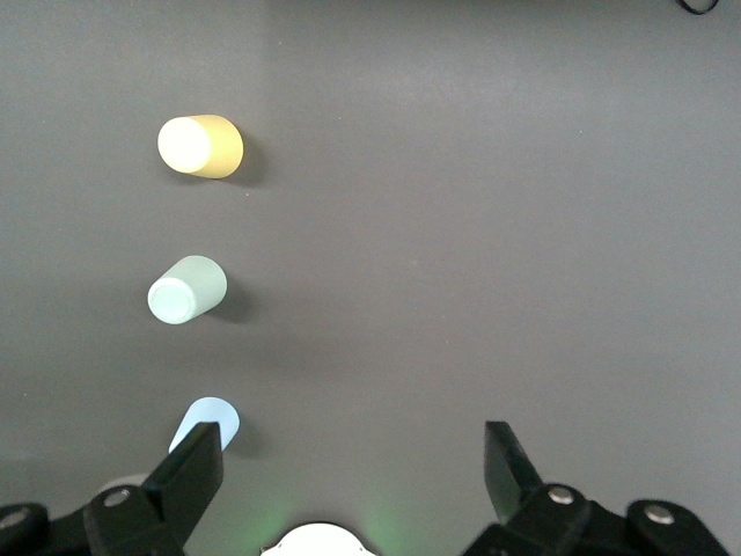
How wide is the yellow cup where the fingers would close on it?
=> 2.6 inches
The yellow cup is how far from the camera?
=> 18.5 inches
